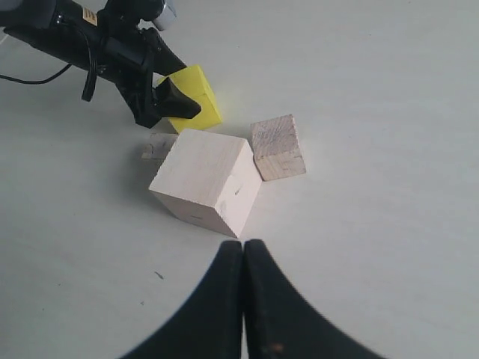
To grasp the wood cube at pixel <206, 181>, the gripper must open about 10.9cm.
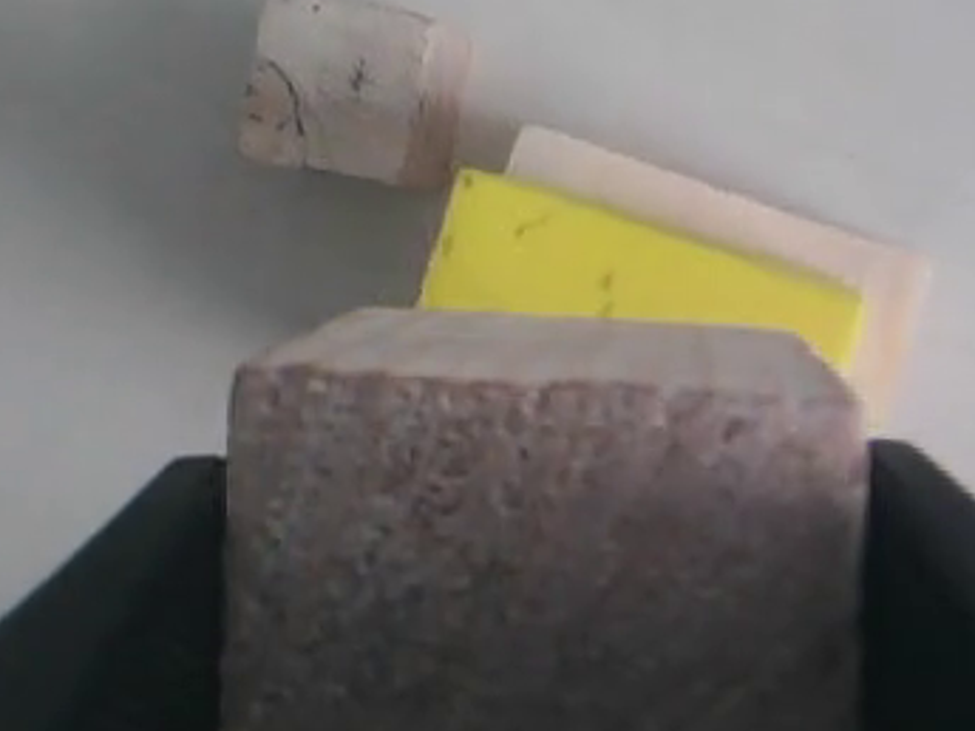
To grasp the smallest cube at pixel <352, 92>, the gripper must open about 5.0cm.
